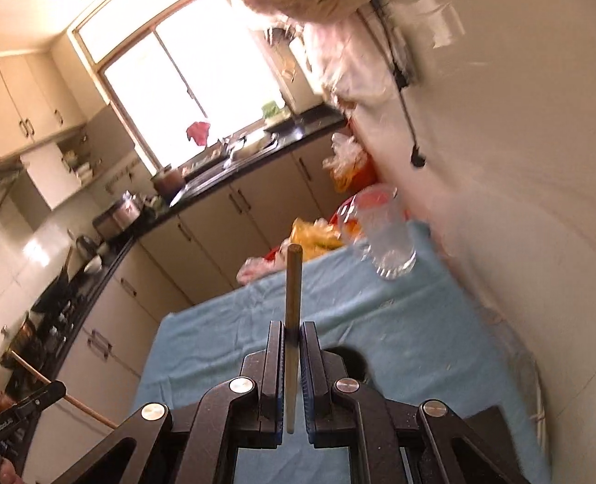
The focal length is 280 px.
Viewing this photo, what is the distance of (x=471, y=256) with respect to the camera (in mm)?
578

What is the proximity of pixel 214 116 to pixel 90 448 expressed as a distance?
209.6 cm

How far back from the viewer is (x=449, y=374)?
0.309m

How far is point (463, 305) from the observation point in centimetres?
37.9

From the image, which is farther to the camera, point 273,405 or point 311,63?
point 311,63

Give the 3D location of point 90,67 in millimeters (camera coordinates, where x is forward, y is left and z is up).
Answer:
(1443, 1586, 1404)

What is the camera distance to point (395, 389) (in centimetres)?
33.0

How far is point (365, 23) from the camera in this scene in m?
0.446

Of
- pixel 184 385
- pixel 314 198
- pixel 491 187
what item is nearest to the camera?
pixel 491 187

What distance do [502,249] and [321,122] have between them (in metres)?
1.252

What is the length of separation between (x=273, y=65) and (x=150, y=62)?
3.089 feet

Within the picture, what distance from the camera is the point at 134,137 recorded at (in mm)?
1801

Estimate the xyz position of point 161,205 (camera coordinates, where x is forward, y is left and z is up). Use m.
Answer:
(1.796, 0.943, 0.265)

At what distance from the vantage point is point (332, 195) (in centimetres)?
154.5

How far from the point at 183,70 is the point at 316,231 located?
5.335ft

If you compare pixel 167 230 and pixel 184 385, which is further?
pixel 167 230

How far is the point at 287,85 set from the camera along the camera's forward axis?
1.650 meters

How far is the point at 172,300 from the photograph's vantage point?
5.603ft

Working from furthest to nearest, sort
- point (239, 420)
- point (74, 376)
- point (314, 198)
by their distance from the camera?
point (314, 198)
point (74, 376)
point (239, 420)

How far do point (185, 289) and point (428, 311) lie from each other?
5.729 feet

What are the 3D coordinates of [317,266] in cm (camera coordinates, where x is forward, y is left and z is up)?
(61.9, -4.2, -5.4)

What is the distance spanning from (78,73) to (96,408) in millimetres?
2259

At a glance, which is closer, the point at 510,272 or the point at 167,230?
the point at 510,272
